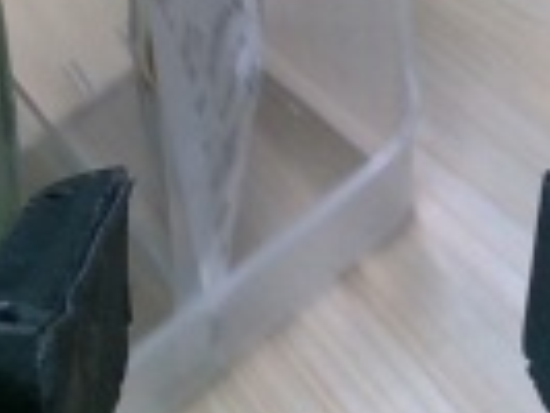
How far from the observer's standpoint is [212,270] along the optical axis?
0.226 meters

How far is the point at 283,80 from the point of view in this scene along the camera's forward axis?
0.321 m

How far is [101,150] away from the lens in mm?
320

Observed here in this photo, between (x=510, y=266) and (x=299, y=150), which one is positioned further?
(x=299, y=150)

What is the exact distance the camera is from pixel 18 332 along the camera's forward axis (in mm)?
69

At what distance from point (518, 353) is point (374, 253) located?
5.2 centimetres

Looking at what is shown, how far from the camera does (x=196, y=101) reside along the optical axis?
8.06 inches

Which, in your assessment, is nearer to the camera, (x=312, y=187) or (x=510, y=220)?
(x=510, y=220)

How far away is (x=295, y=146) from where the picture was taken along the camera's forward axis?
12.08 inches

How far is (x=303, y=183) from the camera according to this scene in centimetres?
29.8

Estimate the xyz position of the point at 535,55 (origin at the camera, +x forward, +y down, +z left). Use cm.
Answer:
(30.6, -5.1, -8.8)

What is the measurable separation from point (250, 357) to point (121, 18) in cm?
14.1

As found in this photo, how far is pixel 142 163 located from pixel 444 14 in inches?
4.77

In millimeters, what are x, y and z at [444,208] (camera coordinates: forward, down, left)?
(281, 0, -52)

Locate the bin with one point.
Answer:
[341, 187]

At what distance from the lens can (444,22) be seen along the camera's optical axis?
0.323 metres

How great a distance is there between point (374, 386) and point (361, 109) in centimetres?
9.2
